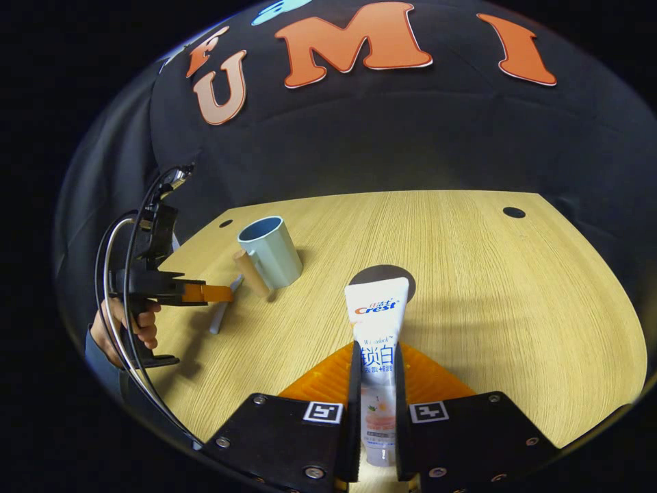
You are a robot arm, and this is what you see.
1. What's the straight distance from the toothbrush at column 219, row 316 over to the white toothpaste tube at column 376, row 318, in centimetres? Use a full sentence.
Measured in 3D, the distance from the toothbrush at column 219, row 316 to the white toothpaste tube at column 376, row 318 is 26 cm.
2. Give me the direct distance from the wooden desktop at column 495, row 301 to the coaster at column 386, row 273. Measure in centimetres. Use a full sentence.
The wooden desktop at column 495, row 301 and the coaster at column 386, row 273 sit about 15 cm from each other.
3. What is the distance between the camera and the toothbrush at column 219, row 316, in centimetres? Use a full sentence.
The picture puts the toothbrush at column 219, row 316 at a depth of 29 cm.
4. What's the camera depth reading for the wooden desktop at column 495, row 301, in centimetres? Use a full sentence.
The wooden desktop at column 495, row 301 is at a depth of 19 cm.
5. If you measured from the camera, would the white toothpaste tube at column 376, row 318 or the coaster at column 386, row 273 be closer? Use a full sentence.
Out of the white toothpaste tube at column 376, row 318 and the coaster at column 386, row 273, closest to the camera is the white toothpaste tube.
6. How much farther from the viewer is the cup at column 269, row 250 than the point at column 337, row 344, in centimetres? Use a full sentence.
Compared with the point at column 337, row 344, the cup at column 269, row 250 is farther from the lens by 8 cm.
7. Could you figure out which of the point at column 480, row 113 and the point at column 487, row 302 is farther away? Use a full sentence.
Of the point at column 480, row 113 and the point at column 487, row 302, the one sitting further away is the point at column 480, row 113.
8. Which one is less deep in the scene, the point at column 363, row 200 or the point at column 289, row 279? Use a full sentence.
Of the two, the point at column 363, row 200 and the point at column 289, row 279, the one nearest the camera is the point at column 289, row 279.
